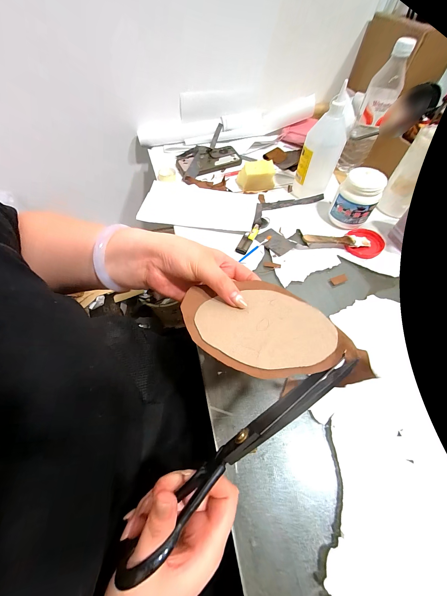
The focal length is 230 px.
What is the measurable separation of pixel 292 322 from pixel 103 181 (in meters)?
0.881

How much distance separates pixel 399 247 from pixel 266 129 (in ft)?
1.570

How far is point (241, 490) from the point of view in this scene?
0.258 meters

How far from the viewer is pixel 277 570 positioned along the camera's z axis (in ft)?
0.744

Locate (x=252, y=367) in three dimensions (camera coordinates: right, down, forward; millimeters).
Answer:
(23, 57, 185)

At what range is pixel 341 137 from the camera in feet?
1.374

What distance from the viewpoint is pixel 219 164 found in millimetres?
587

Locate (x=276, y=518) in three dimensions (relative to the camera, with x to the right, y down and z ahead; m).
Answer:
(0.057, 0.238, 0.246)

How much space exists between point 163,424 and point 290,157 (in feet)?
2.229

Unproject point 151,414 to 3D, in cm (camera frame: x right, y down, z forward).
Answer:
(-10.3, 16.6, 32.6)

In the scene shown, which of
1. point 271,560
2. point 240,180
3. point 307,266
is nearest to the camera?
point 271,560

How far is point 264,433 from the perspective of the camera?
0.186 metres

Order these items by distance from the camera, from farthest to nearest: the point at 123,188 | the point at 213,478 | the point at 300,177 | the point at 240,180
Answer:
the point at 123,188 → the point at 240,180 → the point at 300,177 → the point at 213,478

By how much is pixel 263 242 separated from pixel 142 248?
10.56 inches

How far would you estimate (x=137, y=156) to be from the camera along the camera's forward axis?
687 millimetres

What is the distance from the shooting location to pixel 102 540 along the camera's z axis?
0.208 meters

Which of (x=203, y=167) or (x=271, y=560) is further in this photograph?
(x=203, y=167)

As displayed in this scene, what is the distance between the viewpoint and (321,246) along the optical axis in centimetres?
44.5

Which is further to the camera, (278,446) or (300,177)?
(300,177)

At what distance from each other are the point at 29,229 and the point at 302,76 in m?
0.791

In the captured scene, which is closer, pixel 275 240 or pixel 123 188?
pixel 275 240

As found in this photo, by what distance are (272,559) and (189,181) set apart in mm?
655

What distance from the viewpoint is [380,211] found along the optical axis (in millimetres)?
500
